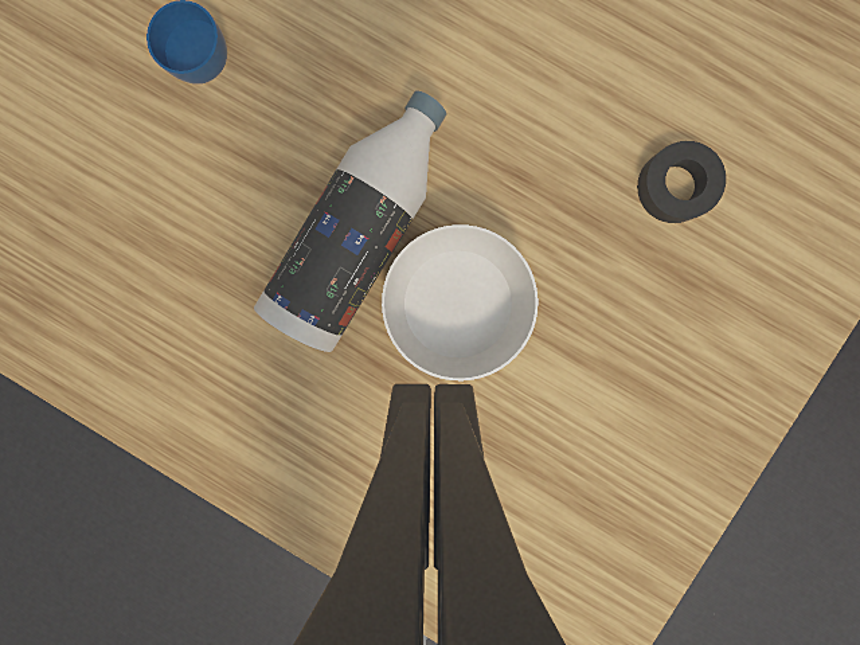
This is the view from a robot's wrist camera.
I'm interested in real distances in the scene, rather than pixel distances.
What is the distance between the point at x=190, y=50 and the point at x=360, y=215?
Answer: 230mm
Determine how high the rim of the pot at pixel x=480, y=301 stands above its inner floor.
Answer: 53mm
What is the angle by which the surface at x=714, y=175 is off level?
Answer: 1°
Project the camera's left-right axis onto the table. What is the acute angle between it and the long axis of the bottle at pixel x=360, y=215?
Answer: 58°
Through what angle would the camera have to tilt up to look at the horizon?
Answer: 88°
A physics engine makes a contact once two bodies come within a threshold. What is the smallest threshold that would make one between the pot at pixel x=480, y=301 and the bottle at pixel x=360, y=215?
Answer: 9mm
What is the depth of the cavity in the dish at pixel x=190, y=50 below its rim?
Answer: 19mm
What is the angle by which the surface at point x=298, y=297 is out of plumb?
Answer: 90°
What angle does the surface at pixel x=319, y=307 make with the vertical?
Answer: 63°
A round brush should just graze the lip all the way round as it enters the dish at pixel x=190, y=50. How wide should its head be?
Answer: 55mm
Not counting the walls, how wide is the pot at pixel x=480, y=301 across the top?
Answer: 110mm
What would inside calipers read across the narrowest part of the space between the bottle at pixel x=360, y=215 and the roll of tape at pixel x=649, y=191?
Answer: 165mm
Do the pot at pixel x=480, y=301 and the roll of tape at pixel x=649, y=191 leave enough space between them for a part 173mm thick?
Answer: no
